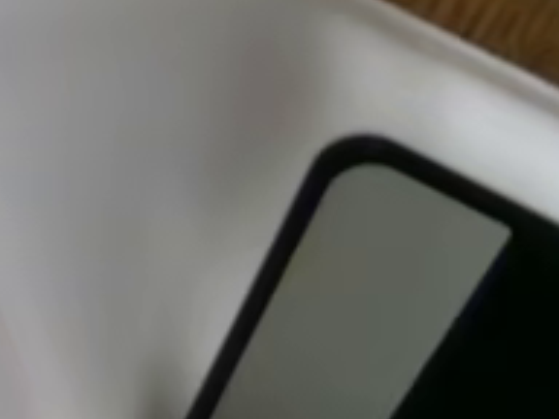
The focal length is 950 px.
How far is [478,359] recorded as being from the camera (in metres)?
0.076

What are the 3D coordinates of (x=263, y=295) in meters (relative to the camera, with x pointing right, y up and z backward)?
(-0.002, -0.007, -0.081)

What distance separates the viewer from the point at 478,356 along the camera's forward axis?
0.076m

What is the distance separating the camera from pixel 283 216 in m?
0.077

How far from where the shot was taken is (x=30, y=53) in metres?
0.082

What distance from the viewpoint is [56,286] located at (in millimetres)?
88

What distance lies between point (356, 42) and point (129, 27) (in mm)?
19

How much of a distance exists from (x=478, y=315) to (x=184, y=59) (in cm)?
3.1

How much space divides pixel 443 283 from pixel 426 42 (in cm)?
1.8

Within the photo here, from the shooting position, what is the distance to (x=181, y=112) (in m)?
0.078

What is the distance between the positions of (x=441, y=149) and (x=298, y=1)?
0.015 m

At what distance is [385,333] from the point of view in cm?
7.8

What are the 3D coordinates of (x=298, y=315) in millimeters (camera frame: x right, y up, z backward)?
(1, -9, -80)

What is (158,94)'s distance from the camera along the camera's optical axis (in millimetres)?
78

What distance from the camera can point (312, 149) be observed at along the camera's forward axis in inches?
2.94

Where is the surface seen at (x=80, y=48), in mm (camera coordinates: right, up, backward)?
(-17, 14, -80)

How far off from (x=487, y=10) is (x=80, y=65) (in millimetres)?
37
